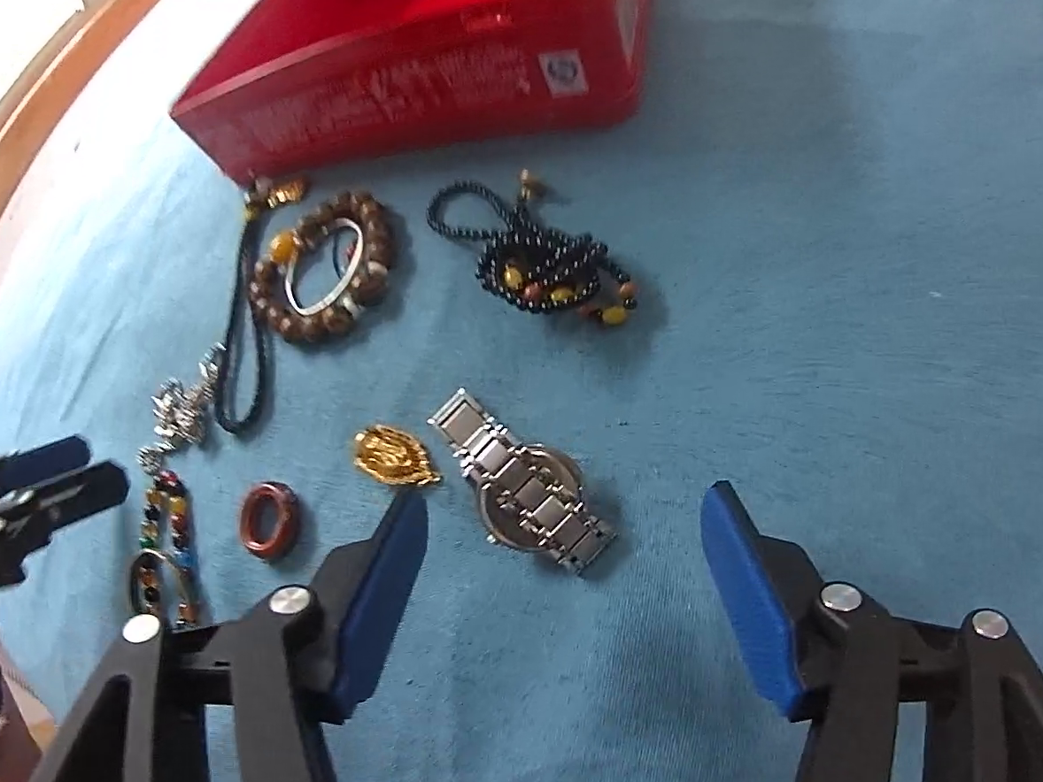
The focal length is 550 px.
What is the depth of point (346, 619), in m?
0.072
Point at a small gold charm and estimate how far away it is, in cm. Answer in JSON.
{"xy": [394, 457], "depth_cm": 16.8}
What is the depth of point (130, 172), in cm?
36.7
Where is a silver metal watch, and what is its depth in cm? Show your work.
Position in the image: (527, 485)
Endpoints: (482, 520), (551, 449)
Apparent size = sqrt((551 - 482)^2 + (520 - 449)^2) = 99 px
True size: about 2.8 cm
Depth = focal length * true size / apparent size = 550 * 2.8 / 99 = 15.6 cm
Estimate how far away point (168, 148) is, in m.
0.351
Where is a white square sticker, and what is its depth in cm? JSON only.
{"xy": [561, 70], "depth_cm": 18.3}
